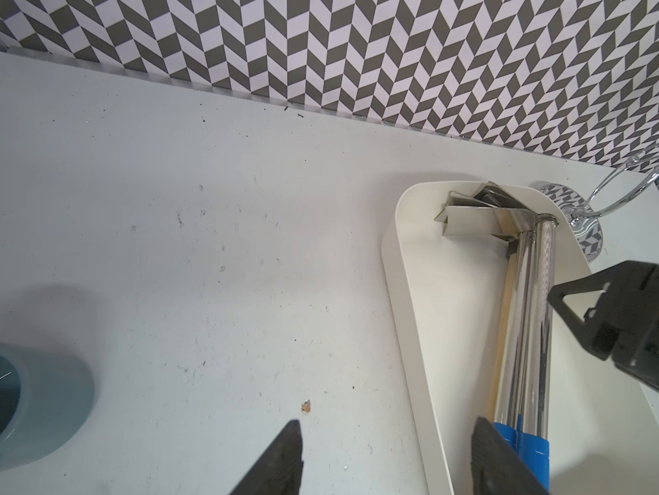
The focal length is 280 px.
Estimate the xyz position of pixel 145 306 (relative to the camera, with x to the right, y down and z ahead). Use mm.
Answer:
(-179, 56, 302)

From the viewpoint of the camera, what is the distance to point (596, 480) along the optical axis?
0.268 m

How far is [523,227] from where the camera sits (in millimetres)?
361

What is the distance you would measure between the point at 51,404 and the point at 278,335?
164 mm

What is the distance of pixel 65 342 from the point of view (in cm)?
28.0

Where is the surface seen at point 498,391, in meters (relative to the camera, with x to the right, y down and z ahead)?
(0.187, 0.148, 0.281)

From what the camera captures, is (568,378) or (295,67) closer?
(568,378)

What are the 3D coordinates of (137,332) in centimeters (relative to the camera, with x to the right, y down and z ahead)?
(-18.0, 7.7, 29.1)

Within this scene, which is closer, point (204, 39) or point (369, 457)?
point (369, 457)

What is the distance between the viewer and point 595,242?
0.432 m

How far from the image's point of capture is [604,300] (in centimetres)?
16.7

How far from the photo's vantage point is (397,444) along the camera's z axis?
279 mm

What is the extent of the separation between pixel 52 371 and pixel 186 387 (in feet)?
0.302

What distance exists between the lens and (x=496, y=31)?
380mm

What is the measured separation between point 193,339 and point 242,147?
9.41 inches

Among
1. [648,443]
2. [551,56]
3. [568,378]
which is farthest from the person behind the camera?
[551,56]

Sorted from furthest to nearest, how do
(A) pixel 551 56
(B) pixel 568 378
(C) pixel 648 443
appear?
(A) pixel 551 56, (B) pixel 568 378, (C) pixel 648 443

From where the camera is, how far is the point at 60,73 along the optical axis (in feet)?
1.332

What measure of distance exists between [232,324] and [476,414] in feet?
0.954

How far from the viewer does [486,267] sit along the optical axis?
15.24 inches

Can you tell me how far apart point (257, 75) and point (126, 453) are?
0.443 metres

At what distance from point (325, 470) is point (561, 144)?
690 mm

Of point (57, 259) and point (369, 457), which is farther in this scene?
point (57, 259)
